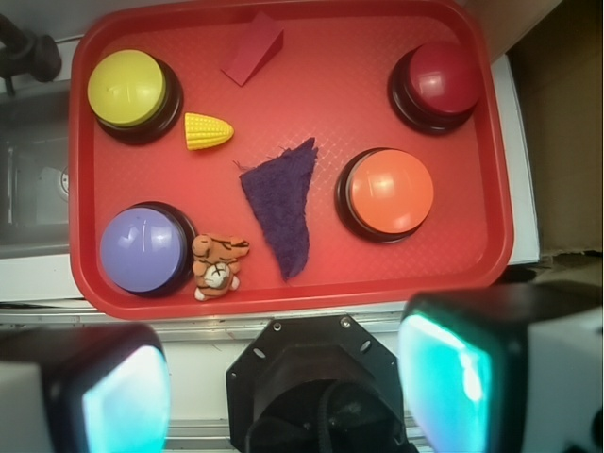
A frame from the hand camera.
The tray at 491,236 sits twenty-nine centimetres from the camera.
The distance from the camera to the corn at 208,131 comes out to twenty-seven centimetres.
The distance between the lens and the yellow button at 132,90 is twenty-six centimetres.
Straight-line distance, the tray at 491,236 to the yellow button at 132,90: thirty-six centimetres.
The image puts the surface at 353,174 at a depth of twenty-six centimetres.
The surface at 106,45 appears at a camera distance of twenty-nine centimetres.
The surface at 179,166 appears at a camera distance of twenty-nine centimetres.
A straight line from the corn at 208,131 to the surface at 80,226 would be fifteen centimetres long.
